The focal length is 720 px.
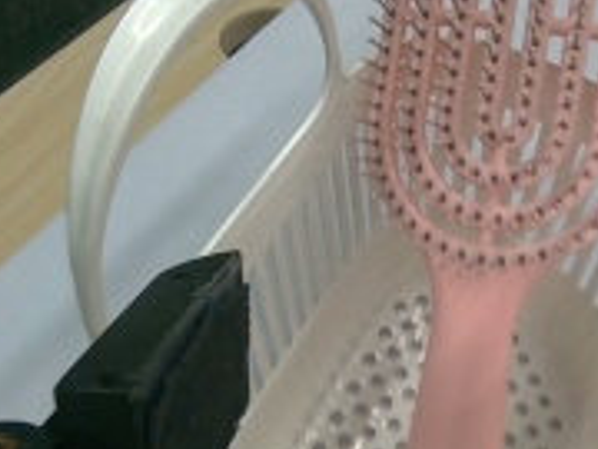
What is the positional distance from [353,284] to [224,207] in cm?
8.0

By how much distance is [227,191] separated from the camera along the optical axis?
310 mm

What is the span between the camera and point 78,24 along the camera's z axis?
5.053 feet

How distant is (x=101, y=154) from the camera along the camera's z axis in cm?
12.2

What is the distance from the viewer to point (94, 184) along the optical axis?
0.12 metres

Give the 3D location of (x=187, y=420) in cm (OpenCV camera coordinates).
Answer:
(-1.2, 2.1, 7.9)

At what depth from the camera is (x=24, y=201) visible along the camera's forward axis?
0.34 m

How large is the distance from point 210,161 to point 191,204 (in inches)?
0.95

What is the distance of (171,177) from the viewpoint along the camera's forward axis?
0.32 meters

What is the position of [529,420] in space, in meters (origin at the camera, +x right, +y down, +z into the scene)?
(0.074, 0.063, 0.221)

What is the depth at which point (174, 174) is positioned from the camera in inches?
12.50

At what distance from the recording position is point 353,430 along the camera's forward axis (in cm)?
23.3

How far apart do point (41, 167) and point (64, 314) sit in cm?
10.0

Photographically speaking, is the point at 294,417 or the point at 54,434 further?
the point at 294,417

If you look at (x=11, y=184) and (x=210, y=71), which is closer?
(x=11, y=184)

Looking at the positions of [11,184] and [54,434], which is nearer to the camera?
[54,434]

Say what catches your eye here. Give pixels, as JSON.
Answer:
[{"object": "pink hairbrush", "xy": [523, 71]}]

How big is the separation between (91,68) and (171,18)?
285 mm
